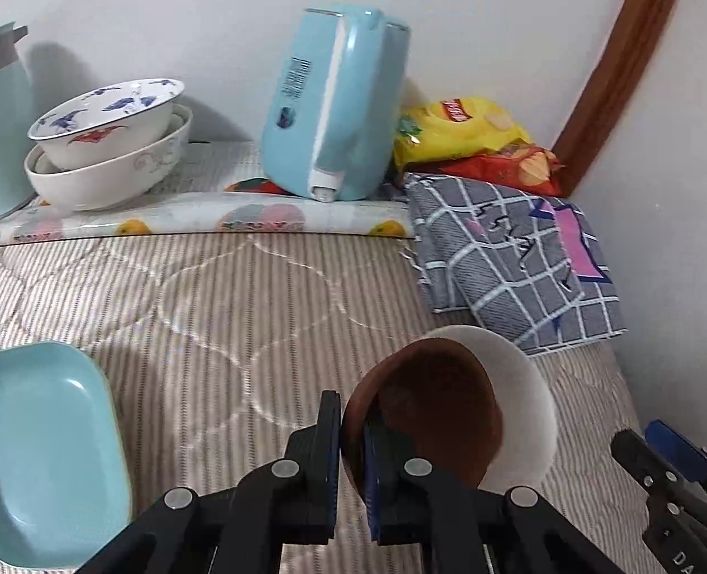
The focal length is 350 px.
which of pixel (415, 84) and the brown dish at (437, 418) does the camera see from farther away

Pixel (415, 84).

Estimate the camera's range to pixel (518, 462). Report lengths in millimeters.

189 millimeters.

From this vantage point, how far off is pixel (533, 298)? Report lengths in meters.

0.304 meters.

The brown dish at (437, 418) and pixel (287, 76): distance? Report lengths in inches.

12.3 inches.

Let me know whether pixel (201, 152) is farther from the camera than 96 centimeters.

No.

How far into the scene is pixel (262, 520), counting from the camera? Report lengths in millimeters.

56 millimeters.

